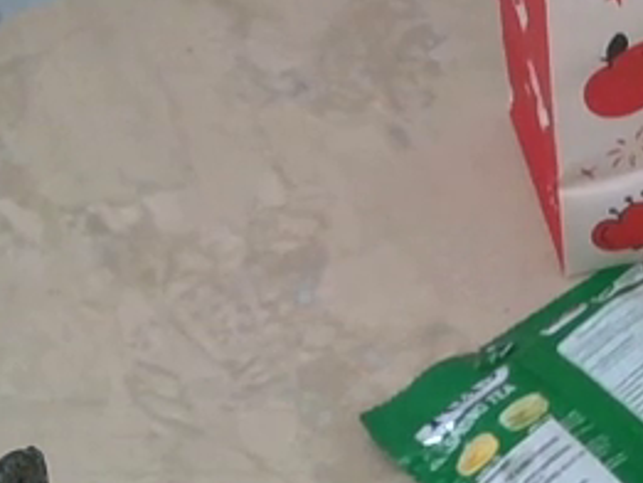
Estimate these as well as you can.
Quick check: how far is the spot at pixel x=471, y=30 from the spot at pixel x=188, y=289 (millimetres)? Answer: Close to 218 millimetres.
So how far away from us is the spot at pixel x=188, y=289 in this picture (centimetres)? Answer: The spot at pixel x=188, y=289 sits about 46.4 centimetres away.
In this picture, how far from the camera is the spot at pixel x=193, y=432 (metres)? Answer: About 0.413 metres from the camera.
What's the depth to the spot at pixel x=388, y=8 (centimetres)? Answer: 57.0 centimetres.
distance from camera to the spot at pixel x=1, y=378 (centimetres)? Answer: About 45.5 centimetres.
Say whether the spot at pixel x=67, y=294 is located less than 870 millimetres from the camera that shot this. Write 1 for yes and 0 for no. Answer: 1
